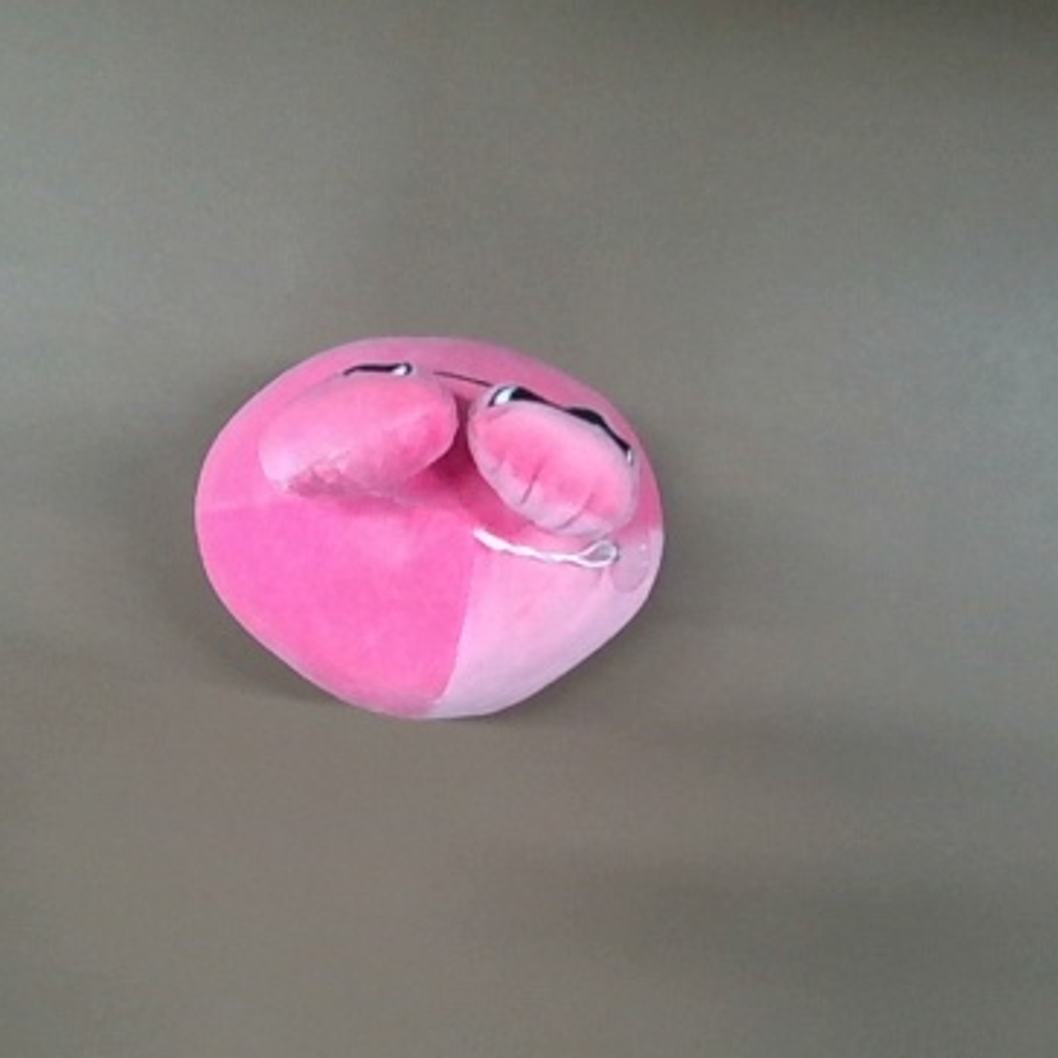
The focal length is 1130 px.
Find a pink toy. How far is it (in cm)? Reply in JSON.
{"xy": [434, 515], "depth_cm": 37.1}
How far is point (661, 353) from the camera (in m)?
0.50
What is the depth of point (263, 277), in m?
0.50
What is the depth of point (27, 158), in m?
0.49
